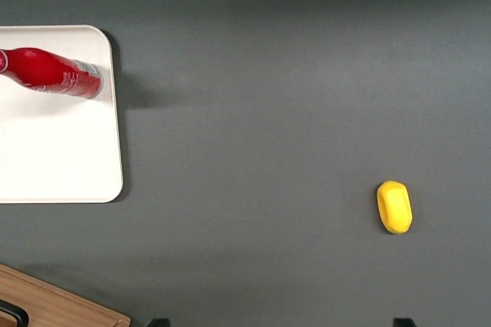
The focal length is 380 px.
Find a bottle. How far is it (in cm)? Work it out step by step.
Position in the image: (39, 69)
Edge pixels: (35, 90), (47, 52)
Apparent span = sqrt((47 - 35)**2 + (90 - 52)**2) = 40 px
True span ~ 4.9 cm
Distance from the camera = focal length * true span / apparent span = 380 * 4.9 / 40 = 46.6 cm
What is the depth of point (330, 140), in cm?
58.2
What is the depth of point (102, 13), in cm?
55.7
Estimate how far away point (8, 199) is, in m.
0.606
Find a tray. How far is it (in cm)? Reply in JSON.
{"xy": [53, 151], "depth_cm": 59.3}
